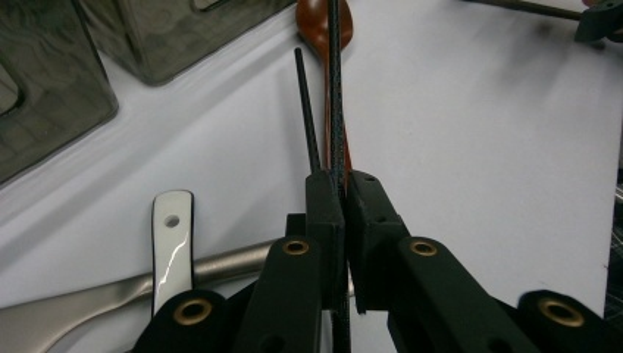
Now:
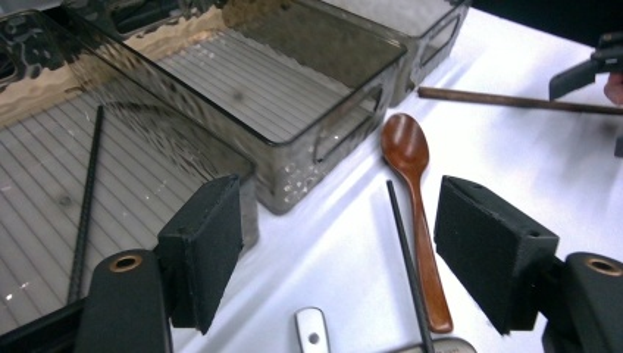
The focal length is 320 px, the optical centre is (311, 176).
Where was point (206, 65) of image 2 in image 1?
out of view
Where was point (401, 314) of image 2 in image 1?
[298, 200]
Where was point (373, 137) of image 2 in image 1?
[290, 12]
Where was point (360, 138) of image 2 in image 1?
[270, 10]
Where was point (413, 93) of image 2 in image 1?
out of view
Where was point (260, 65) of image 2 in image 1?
out of view
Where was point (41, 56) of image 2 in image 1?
out of view
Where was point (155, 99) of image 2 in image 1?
out of view
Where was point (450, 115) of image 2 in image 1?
[384, 0]
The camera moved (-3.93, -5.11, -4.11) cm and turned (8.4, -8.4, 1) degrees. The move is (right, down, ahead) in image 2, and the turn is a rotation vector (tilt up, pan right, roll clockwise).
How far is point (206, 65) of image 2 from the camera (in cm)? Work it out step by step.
In image 1: out of view, so can't triangulate
Depth ~ 35.0 cm
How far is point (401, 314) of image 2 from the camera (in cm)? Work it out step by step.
In image 1: (298, 200)
Lens distortion: small
Without the rotation = (298, 200) rotated by (-8.4, 8.4, -1) degrees = (346, 248)
Shift in y = 248 - 314 = -66 px
Pixels from centre = 248 - 176 = 72 px
Depth = (focal length * move down - pixels from centre * move ahead) / shift = (320 * (-5.11) - 72 * (-4.11)) / (-66) = (-1635.2 - (-295.92)) / (-66) = -1339.28 / (-66) = 20.3 cm
